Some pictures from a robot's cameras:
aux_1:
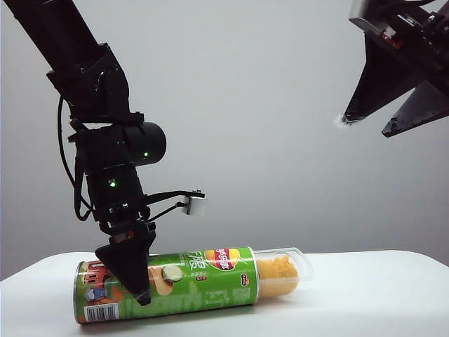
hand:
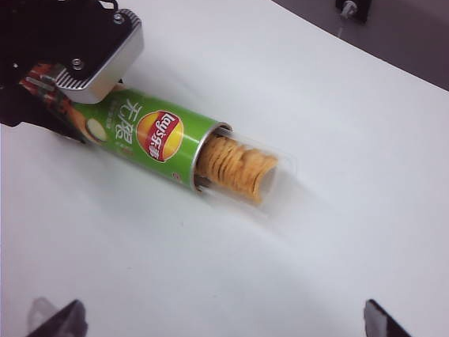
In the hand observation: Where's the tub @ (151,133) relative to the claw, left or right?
Left
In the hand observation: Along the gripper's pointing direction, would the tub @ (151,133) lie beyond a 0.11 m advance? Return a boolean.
True
